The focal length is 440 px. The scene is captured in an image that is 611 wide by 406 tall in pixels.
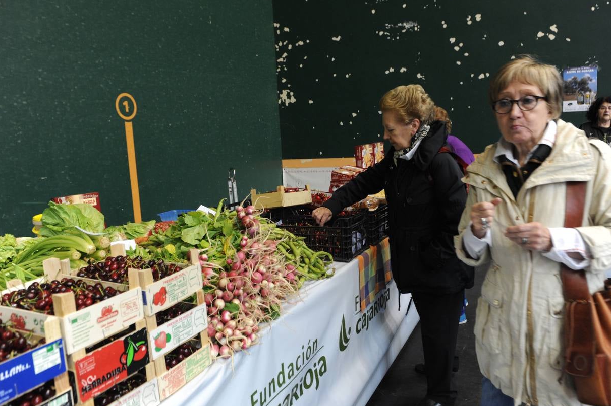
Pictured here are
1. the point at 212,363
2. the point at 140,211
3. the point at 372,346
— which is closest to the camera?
the point at 212,363

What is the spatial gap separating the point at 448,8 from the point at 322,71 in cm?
199

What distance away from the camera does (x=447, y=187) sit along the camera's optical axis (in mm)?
2157

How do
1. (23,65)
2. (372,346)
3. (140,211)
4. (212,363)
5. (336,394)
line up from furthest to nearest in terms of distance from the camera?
(140,211) → (23,65) → (372,346) → (336,394) → (212,363)

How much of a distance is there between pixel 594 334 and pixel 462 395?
69.5 inches

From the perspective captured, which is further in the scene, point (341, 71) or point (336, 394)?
point (341, 71)

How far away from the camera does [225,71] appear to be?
18.9 feet

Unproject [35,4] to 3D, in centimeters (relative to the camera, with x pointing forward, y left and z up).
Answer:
(345, 210, 155)

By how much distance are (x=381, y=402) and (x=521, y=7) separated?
208 inches

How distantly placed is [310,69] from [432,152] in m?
5.07

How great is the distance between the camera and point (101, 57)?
13.2ft

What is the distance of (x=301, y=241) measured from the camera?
2.41 meters

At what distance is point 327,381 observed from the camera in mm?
2267

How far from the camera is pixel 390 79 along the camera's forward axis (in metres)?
6.39

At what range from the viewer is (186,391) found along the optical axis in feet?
4.40

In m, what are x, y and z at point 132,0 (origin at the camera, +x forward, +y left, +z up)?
(4.34, 1.70, 2.00)

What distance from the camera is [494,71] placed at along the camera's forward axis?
5764 mm

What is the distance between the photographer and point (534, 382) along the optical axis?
1.43 m

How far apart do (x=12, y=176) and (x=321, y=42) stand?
4722 millimetres

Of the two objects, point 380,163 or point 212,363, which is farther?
point 380,163

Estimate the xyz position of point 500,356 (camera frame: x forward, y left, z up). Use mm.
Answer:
(1510, -668, -526)

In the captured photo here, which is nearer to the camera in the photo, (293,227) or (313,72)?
(293,227)

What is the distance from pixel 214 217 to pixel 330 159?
489 centimetres
